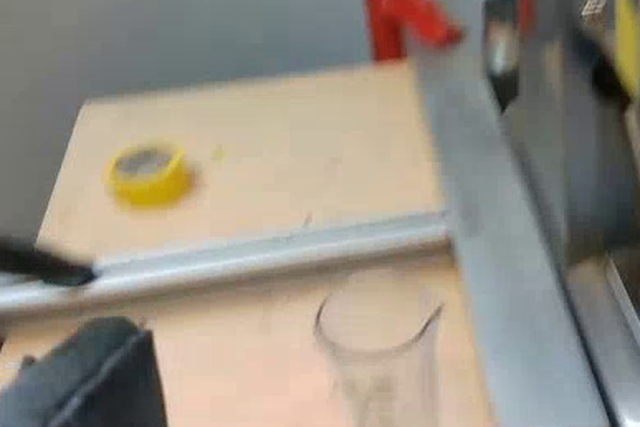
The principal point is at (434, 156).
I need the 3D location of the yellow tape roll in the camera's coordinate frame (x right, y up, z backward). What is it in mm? (-202, -14, -708)
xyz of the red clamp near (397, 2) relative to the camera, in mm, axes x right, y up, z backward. (-30, 123, -801)
